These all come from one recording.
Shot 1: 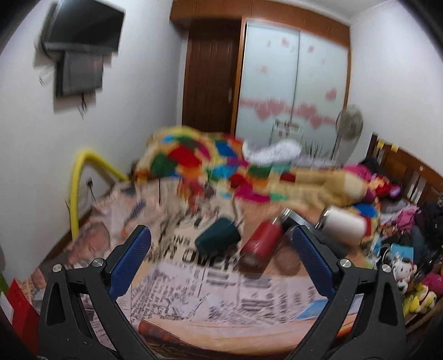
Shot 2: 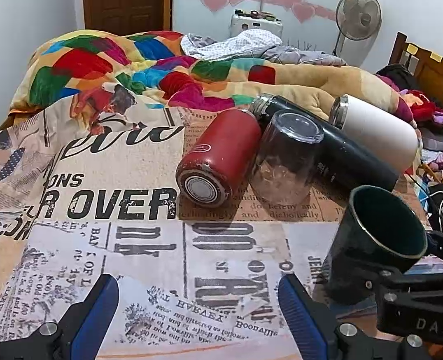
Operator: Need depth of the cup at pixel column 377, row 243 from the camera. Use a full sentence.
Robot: The depth of the cup at pixel column 377, row 243 is 0.13 m.
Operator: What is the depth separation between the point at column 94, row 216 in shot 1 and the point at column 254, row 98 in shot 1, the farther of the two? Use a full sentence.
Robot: Seen from the camera, the point at column 254, row 98 in shot 1 lies further off than the point at column 94, row 216 in shot 1 by about 1.51 m.
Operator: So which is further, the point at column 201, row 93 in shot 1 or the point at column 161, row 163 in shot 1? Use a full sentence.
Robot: For the point at column 201, row 93 in shot 1 versus the point at column 161, row 163 in shot 1, the deeper object is the point at column 201, row 93 in shot 1.
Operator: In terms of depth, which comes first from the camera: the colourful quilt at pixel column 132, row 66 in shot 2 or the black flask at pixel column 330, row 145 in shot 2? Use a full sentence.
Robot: Of the colourful quilt at pixel column 132, row 66 in shot 2 and the black flask at pixel column 330, row 145 in shot 2, nearest the camera position is the black flask.
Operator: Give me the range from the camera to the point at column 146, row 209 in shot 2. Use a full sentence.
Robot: In camera coordinates, the point at column 146, row 209 in shot 2 has a depth of 0.25 m.
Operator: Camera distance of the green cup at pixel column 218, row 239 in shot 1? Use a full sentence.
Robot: The green cup at pixel column 218, row 239 in shot 1 sits 0.34 m from the camera.
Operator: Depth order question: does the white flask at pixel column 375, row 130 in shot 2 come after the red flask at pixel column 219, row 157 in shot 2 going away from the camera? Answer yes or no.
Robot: yes
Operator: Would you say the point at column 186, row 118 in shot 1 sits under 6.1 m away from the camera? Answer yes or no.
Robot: yes
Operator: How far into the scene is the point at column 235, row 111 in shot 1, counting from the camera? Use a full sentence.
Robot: The range from the camera to the point at column 235, row 111 in shot 1 is 2.05 m.
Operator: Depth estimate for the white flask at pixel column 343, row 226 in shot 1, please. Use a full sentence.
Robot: Measured from the camera, the white flask at pixel column 343, row 226 in shot 1 is 0.35 m away.
